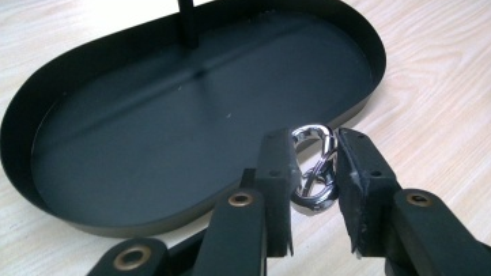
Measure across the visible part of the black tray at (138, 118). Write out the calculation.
Actual span ≈ 29.3 cm
Opposite edges: (8, 176), (383, 51)
Span in pixels = sqrt((383 - 8)^2 + (176 - 51)^2) = 395 px
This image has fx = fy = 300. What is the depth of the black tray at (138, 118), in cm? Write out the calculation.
Distance from the camera = focal length * actual span / span in pixels = 300 * 29.3 / 395 = 22.3 cm
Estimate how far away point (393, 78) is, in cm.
29.5
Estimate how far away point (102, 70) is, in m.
0.239
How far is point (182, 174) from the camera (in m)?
0.208
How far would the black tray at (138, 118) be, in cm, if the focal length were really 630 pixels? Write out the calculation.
Distance from the camera = focal length * actual span / span in pixels = 630 * 29.3 / 395 = 46.7 cm
